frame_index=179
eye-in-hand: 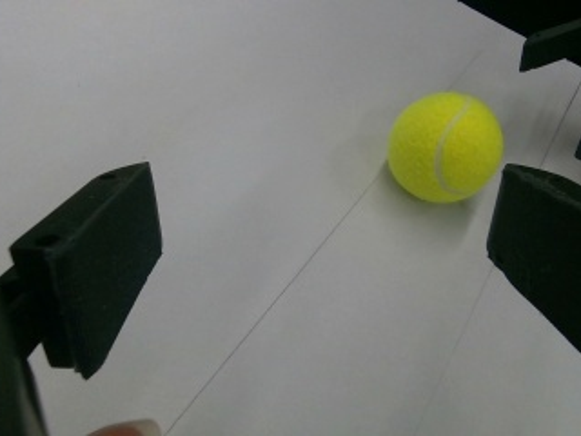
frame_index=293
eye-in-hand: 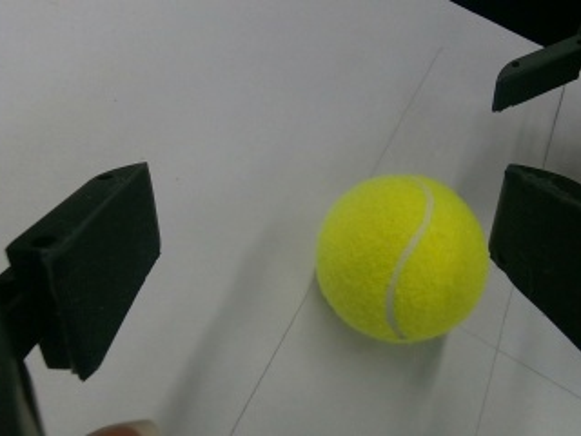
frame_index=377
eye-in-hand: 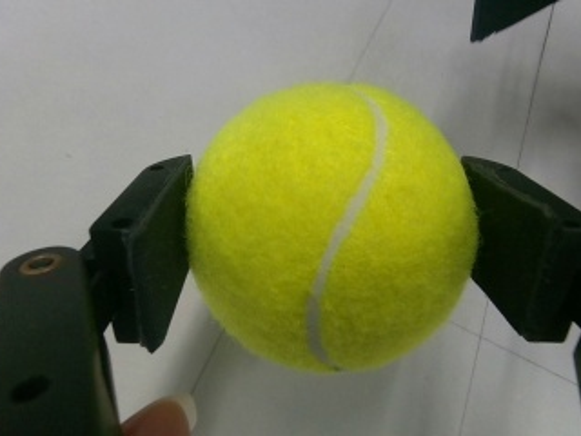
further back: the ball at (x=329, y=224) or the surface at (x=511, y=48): the surface at (x=511, y=48)
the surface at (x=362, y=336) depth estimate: 8.4 cm
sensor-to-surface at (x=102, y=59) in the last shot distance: 17.2 cm
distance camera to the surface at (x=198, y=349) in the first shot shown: 18.8 cm
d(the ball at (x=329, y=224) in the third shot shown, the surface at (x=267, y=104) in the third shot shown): 3.3 cm
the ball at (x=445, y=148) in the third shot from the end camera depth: 21.3 cm
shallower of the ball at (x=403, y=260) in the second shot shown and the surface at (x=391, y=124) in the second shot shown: the ball at (x=403, y=260) in the second shot shown
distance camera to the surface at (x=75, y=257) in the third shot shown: 7.5 cm
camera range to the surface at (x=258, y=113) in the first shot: 27.5 cm
